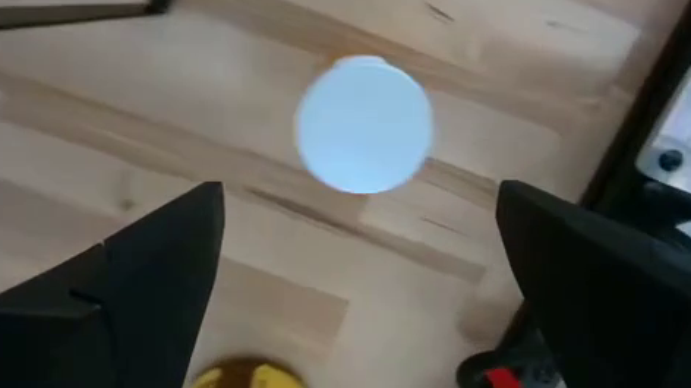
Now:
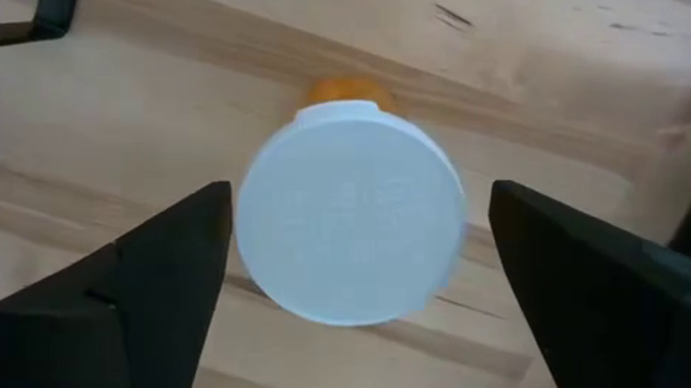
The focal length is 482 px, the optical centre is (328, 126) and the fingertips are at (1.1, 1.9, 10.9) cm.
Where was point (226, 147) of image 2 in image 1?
[279, 99]
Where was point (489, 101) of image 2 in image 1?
[463, 74]
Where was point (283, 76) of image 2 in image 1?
[320, 50]
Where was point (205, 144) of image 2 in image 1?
[264, 97]
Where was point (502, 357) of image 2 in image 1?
[464, 265]
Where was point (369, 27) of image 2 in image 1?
[380, 18]
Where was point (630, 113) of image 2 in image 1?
[561, 87]
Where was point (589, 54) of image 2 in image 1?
[532, 44]
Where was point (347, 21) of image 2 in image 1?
[366, 13]
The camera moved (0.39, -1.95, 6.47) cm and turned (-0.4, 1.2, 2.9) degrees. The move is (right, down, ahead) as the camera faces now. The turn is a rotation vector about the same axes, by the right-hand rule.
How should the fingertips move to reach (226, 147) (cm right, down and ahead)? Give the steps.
Same point in image 1: (279, 99)
Lens distortion: small
With the camera's turn undone = (279, 99) rotated by (0.4, -1.2, -2.9) degrees = (267, 98)
Disparity in y = 98 − 147 = -49 px
Pixels from centre = 98 − 126 = -28 px
Depth = (focal length × move down − pixels from centre × move ahead) ÷ disparity = (482 × (-1.95) − (-28) × 6.47) ÷ (-49) = (-939.9 − (-181.16)) ÷ (-49) = -758.74 ÷ (-49) = 15.5 cm
Right of the camera = (x − centre x) × depth ÷ focal length = (226 − 328) × 15.5 ÷ 482 = -3.3 cm
Down from the camera = (y − centre y) × depth ÷ focal length = (147 − 126) × 15.5 ÷ 482 = 0.7 cm
From the fingertips = (right, down, depth) − fingertips = (-3.3, 0.7, 15.5) − (1.1, 1.9, 10.9) = (-4.4, -1.2, 4.6) cm
If I closed now, would that point be between the fingertips? no
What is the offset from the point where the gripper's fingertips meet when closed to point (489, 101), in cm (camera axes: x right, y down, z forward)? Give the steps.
Same point in image 1: (463, 74)
Lens distortion: small
With the camera's turn undone = (463, 74) rotated by (0.4, -1.2, -2.9) degrees = (449, 64)
Disparity in x = 449 − 489 = -40 px
Pixels from centre = 449 − 328 = 121 px
Depth = (focal length × move right − pixels from centre × move ahead) ÷ disparity = (482 × 0.39 − 121 × 6.47) ÷ (-40) = (187.98 − 782.87) ÷ (-40) = -594.89 ÷ (-40) = 14.9 cm
Right of the camera = (x − centre x) × depth ÷ focal length = (489 − 328) × 14.9 ÷ 482 = 5.0 cm
Down from the camera = (y − centre y) × depth ÷ focal length = (101 − 126) × 14.9 ÷ 482 = -0.8 cm
From the fingertips = (right, down, depth) − fingertips = (5.0, -0.8, 14.9) − (1.1, 1.9, 10.9) = (3.9, -2.7, 4.0) cm
If I closed now, would that point be between the fingertips? no
